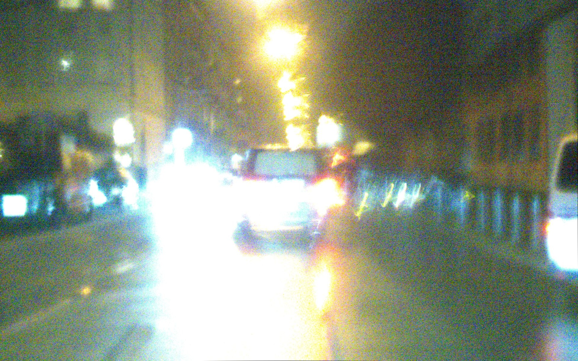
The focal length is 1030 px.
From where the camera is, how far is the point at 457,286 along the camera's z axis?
13438 millimetres

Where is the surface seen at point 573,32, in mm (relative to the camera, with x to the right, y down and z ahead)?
(12052, -6032, 43447)

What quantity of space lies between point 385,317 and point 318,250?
11.3 metres

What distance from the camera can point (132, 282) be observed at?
13.7 metres

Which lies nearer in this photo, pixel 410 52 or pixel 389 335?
pixel 389 335

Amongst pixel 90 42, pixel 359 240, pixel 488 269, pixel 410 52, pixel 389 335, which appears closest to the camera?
pixel 389 335

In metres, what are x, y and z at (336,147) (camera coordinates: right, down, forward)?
(1.73, -1.04, 36.14)

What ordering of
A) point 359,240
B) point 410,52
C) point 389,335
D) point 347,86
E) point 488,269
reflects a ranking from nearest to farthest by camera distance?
point 389,335
point 488,269
point 359,240
point 347,86
point 410,52

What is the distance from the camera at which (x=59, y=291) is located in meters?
12.6

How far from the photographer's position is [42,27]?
51.1m

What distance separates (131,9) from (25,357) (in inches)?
1751

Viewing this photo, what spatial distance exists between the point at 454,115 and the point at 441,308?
116 feet

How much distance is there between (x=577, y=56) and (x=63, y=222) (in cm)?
2662

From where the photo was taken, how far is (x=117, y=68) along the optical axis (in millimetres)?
51332

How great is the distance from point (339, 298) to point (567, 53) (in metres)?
33.9

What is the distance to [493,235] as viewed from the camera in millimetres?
21570

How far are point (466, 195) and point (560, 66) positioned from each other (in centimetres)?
1681

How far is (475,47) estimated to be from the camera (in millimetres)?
43471

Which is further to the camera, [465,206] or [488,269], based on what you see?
[465,206]

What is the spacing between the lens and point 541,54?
46791 mm

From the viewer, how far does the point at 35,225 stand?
2418cm

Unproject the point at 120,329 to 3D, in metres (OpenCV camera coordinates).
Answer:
(-1.56, 1.42, 9.67)
